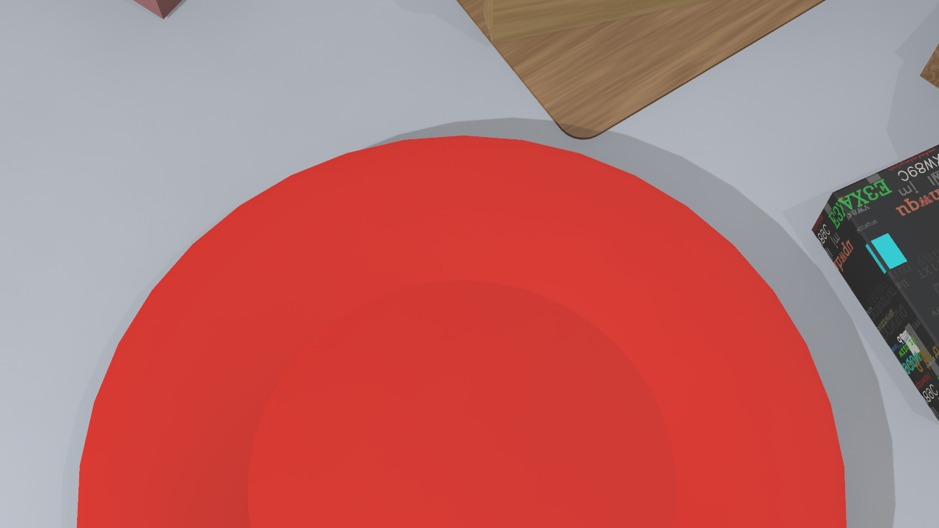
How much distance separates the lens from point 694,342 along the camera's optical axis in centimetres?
42.4

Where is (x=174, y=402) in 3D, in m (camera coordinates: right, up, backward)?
(-0.099, -0.047, -0.413)

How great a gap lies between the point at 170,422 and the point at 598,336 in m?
0.148

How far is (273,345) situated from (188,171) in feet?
0.268

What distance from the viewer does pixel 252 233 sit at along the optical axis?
1.433ft

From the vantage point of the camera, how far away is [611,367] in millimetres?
427

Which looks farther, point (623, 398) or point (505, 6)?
point (505, 6)

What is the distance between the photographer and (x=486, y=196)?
44.5cm

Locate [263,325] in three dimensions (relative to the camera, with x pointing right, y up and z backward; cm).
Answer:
(-7.1, -2.1, -42.8)

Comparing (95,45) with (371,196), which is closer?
(371,196)

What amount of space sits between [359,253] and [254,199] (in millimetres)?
42

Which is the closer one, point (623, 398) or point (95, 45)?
point (623, 398)

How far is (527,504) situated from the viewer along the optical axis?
0.407 meters

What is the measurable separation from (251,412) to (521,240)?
0.112m

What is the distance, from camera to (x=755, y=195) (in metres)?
0.459

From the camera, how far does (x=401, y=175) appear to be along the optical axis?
0.447 m

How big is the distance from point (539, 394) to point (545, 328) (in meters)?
0.024

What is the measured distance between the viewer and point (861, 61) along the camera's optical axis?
48.3cm

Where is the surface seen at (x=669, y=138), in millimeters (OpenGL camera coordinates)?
(76, 47, -469)

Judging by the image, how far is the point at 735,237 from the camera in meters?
0.452
